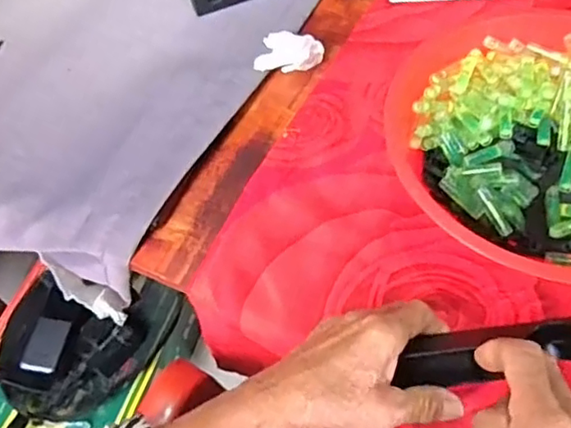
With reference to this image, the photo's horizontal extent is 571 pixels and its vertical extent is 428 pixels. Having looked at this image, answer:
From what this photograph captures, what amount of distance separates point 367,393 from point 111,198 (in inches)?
11.07

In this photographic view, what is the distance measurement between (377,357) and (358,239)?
140 millimetres

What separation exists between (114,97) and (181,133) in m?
0.091

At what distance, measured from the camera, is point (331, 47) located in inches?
23.47

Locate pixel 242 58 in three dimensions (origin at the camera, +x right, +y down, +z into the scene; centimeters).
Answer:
(-4.3, -15.5, 57.7)

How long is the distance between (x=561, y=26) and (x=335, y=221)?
26.0 cm

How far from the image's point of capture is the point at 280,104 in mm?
564

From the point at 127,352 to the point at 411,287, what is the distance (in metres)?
0.582

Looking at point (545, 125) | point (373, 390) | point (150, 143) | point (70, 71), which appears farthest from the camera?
point (70, 71)

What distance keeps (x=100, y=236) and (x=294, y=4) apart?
0.325 meters

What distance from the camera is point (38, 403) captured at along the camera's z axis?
0.869 meters

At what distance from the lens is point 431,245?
0.473m

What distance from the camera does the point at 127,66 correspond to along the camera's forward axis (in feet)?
1.959

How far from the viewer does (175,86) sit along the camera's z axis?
567 mm

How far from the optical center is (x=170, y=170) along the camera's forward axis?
0.514 metres

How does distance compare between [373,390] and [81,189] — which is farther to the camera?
[81,189]

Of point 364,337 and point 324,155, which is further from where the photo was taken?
point 324,155

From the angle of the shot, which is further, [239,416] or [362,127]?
[362,127]

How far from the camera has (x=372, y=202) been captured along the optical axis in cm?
49.6

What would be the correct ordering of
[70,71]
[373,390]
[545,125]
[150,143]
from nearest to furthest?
[373,390] < [545,125] < [150,143] < [70,71]

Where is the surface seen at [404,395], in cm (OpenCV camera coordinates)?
(7.0, 10.6, 35.3)

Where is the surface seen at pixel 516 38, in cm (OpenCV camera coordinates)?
(20.1, -15.3, 50.3)

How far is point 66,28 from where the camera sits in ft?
2.123
